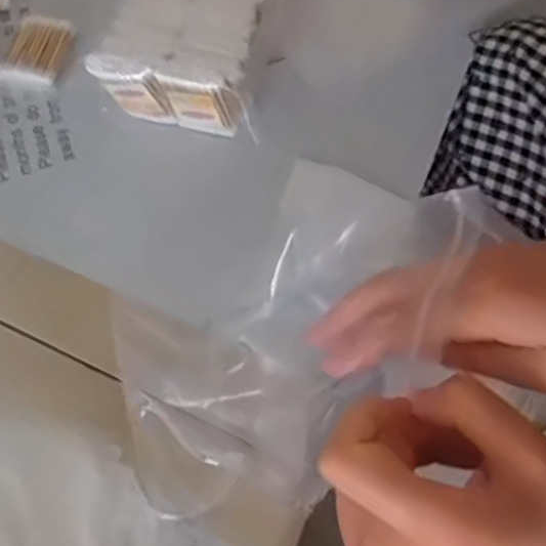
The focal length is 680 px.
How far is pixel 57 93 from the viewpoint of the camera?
570mm

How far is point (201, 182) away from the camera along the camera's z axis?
601 millimetres

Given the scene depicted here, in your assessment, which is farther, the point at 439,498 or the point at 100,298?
the point at 100,298

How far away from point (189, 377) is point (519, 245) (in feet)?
0.778

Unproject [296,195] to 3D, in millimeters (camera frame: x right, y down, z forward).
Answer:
(19, -65, 559)

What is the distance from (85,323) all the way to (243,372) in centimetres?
12.8

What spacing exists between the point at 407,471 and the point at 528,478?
4.6 cm

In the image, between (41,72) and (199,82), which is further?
(41,72)

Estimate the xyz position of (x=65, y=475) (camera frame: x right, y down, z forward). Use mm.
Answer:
(-134, 129, 441)

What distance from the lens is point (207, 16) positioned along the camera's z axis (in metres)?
0.512

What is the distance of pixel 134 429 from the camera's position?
453 mm

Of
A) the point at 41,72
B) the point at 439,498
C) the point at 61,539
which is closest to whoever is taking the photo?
the point at 439,498

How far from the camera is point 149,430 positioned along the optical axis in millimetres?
453

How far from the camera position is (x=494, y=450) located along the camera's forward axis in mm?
263

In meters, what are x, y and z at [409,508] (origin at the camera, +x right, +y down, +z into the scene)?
(0.044, 0.077, 0.241)

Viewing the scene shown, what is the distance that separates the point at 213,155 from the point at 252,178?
1.59 inches

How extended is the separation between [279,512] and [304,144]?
0.278 meters

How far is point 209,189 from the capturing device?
1.972 feet

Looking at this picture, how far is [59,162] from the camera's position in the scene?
551mm

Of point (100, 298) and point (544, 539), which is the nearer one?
point (544, 539)

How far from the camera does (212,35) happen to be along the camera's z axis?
19.87 inches

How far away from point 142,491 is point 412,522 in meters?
0.242

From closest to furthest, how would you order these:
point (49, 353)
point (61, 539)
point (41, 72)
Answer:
point (61, 539) < point (49, 353) < point (41, 72)
